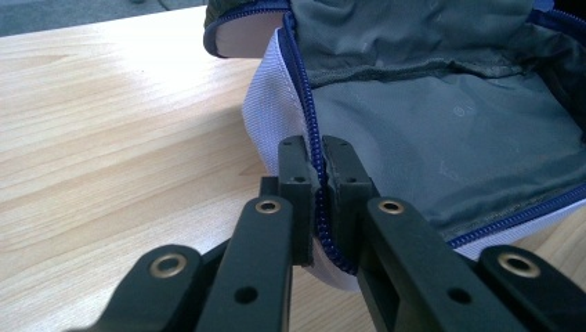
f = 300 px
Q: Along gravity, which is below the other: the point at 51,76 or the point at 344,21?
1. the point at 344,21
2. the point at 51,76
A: 2
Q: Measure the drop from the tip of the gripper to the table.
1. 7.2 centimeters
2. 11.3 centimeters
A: 2
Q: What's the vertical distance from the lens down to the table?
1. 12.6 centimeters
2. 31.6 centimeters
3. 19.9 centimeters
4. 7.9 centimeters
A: 3
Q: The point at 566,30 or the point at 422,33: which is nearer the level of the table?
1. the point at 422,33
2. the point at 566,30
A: 1
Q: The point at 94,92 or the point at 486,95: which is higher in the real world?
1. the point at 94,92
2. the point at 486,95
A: 2
